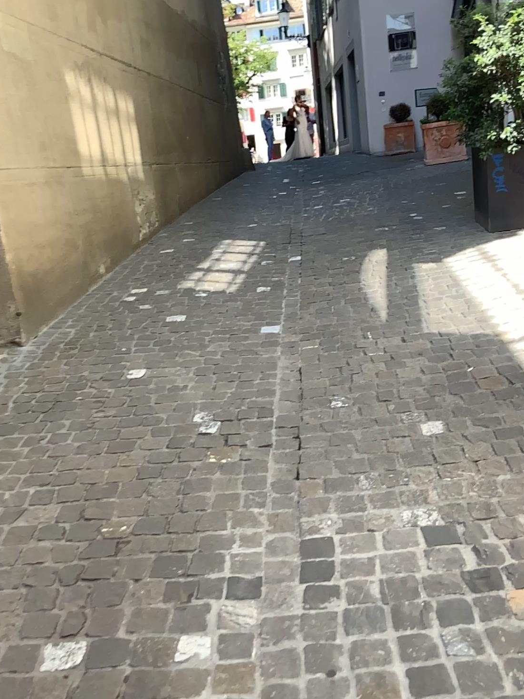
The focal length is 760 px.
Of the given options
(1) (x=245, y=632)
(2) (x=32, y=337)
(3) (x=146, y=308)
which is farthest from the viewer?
(3) (x=146, y=308)

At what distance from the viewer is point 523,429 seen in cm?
270

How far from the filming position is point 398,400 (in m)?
3.11

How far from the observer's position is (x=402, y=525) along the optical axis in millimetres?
2295

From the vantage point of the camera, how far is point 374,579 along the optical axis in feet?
6.86

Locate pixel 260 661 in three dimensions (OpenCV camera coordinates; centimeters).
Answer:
(0, 75, 188)

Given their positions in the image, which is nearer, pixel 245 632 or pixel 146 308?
pixel 245 632

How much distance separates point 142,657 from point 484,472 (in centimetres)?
122

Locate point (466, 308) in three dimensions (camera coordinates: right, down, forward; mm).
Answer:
(1071, -215, 3960)

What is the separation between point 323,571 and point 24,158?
3265mm

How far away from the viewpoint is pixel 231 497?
259 cm

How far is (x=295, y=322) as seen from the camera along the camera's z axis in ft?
13.8

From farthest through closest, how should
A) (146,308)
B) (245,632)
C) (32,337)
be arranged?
1. (146,308)
2. (32,337)
3. (245,632)

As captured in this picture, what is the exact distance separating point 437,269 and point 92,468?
271 centimetres

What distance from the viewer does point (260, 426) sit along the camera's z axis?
307cm

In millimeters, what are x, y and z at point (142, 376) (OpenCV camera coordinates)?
(-574, 127, 3667)

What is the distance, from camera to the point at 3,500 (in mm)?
2678

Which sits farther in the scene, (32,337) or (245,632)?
(32,337)

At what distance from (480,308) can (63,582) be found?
8.40ft

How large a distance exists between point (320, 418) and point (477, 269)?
1.98 m

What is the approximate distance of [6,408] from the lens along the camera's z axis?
3446 millimetres

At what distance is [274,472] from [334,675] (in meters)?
0.98
